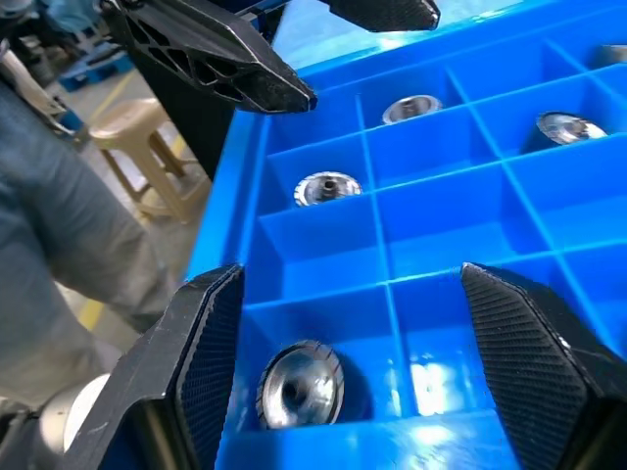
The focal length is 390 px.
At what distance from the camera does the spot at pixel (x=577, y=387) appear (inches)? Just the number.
2.4
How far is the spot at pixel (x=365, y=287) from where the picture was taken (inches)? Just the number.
5.3
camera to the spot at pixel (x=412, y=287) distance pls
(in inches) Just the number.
5.2
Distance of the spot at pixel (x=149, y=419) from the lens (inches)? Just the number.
2.4
